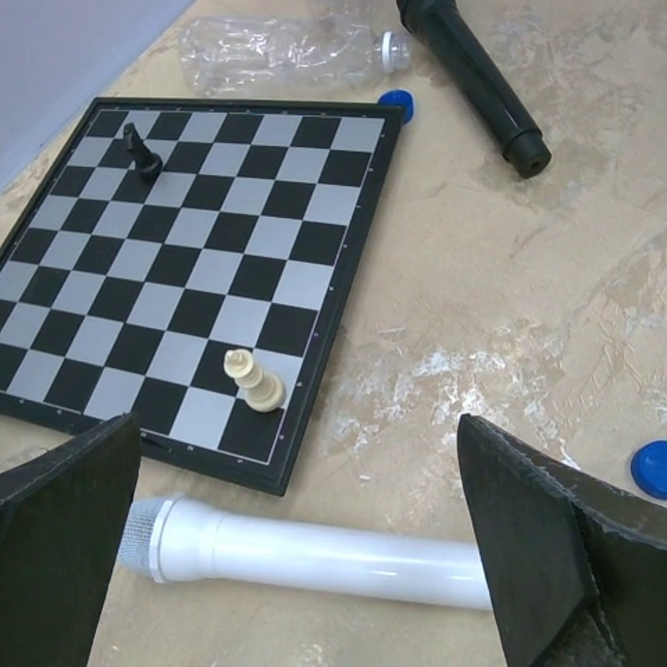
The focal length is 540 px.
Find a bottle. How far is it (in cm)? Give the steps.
Location: (236, 56)
Edges: (181, 58), (409, 55)
Apparent span = sqrt((409 - 181)^2 + (58 - 55)^2) = 228 px
Actual span: about 20.7 cm
Distance = focal length * actual span / apparent span = 540 * 20.7 / 228 = 49.0 cm
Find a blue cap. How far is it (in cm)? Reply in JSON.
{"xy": [662, 466], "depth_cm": 28.4}
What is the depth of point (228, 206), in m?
0.424
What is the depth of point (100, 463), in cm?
12.2
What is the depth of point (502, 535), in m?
0.112
